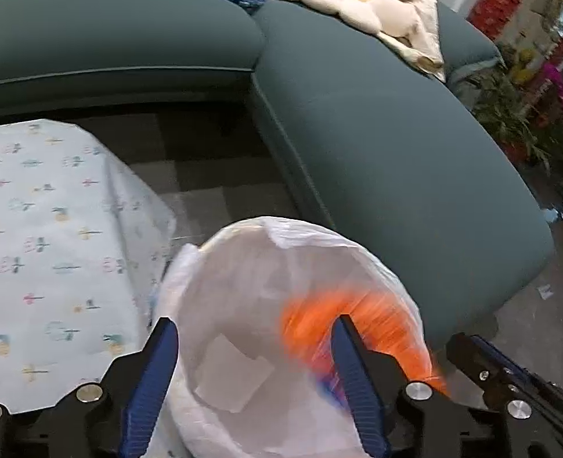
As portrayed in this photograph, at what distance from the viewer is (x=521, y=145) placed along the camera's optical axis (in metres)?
1.43

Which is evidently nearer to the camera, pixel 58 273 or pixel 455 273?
pixel 58 273

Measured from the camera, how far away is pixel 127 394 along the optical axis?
0.08 meters

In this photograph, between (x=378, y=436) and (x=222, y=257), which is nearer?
(x=378, y=436)

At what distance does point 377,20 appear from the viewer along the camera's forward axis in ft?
3.35

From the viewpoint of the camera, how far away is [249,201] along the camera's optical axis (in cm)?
100.8

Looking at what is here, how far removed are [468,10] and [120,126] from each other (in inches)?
63.14

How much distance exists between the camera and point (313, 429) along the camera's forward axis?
39.6 cm

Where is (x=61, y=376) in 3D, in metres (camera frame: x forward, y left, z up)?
(0.217, 0.165, -0.113)

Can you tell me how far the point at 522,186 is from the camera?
2.882 feet

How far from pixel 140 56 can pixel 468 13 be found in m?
1.52

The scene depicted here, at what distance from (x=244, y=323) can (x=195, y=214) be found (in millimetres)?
495

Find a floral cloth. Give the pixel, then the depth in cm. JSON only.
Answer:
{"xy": [31, 271], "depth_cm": 25.1}

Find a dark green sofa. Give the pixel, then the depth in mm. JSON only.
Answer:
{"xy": [112, 27], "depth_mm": 615}

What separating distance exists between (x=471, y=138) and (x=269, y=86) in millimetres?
560

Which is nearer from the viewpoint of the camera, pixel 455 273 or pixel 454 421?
pixel 454 421

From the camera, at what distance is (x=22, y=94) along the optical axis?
57.3 cm

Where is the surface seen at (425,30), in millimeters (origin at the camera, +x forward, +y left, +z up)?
(1044, -517, 689)

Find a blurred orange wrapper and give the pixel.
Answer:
[368, 323]

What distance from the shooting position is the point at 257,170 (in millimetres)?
1094

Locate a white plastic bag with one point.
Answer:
[310,457]
